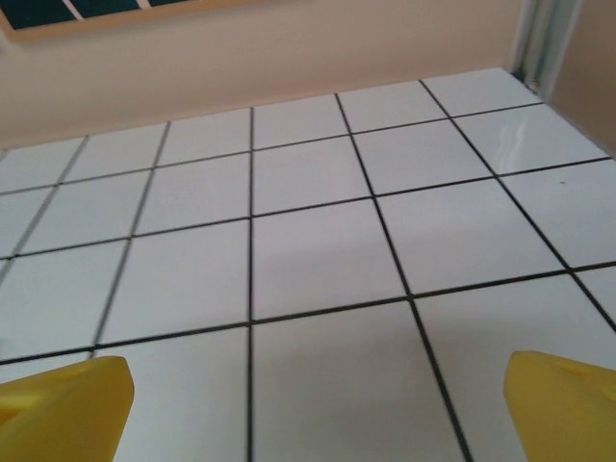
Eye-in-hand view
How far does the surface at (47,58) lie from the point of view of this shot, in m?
Depth: 0.42 metres.
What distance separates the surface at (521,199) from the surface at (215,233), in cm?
Approximately 23 centimetres.
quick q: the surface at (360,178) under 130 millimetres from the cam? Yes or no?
No.
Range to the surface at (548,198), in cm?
Its depth is about 28 centimetres.
